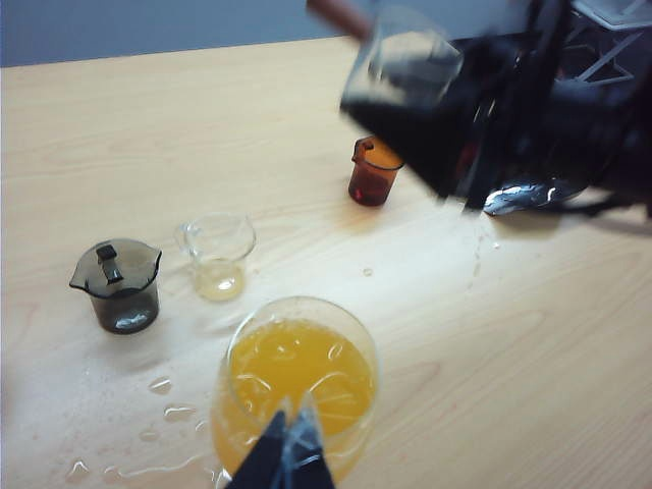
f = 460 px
[request] Determine the axial distance between the fingertips and the amber cup seen at 377,168. Reply in plain English.
[reply] 42.4 centimeters more.
[request] left or right for the amber cup seen at 377,168
Reply in plain English.
[reply] right
